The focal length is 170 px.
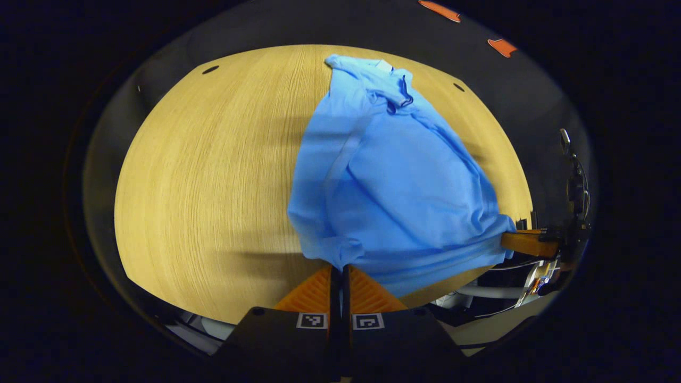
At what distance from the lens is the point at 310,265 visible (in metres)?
0.161

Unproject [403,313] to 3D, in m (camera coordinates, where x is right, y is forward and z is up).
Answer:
(0.032, 0.064, -0.069)

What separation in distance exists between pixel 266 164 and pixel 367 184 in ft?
0.403

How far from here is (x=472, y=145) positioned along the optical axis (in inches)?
10.75

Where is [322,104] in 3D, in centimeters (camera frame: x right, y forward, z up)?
(-2.9, 23.0, 16.3)

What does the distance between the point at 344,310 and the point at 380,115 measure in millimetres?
274

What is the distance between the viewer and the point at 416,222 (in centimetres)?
18.1

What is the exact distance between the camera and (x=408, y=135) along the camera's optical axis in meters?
0.226

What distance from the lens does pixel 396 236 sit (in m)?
0.177

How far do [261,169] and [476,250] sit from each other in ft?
1.063

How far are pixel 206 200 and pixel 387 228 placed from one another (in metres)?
0.219

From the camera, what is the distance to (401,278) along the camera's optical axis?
0.536 ft

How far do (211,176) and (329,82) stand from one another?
10.94 inches

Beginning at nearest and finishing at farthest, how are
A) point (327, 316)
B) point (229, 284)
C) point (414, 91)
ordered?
point (327, 316) → point (229, 284) → point (414, 91)

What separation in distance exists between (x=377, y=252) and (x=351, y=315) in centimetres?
10.6

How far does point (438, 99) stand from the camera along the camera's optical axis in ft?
1.024

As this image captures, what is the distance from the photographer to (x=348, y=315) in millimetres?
75

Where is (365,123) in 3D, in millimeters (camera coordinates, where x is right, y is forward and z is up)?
(34, 218, 117)

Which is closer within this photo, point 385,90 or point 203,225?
point 203,225

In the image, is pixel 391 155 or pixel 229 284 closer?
pixel 229 284

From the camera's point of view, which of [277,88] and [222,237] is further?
[277,88]

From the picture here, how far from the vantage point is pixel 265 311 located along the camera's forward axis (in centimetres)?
6.5

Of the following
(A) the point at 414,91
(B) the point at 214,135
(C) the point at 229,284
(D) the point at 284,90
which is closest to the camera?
(C) the point at 229,284
